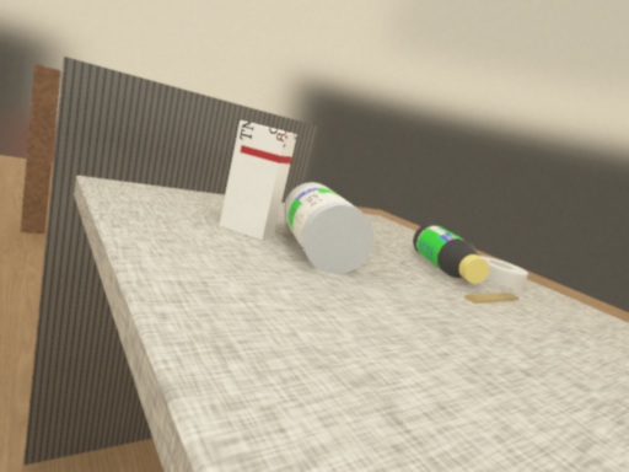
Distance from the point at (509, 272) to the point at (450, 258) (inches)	3.9
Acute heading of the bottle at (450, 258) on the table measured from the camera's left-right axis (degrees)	80
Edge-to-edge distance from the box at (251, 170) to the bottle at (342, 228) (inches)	0.4
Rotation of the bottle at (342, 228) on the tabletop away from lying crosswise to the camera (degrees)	77
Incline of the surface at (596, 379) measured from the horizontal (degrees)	0
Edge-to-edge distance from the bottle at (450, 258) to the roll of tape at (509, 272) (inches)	1.3
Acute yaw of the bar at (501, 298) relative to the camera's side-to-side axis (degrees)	35
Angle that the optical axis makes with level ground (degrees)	13
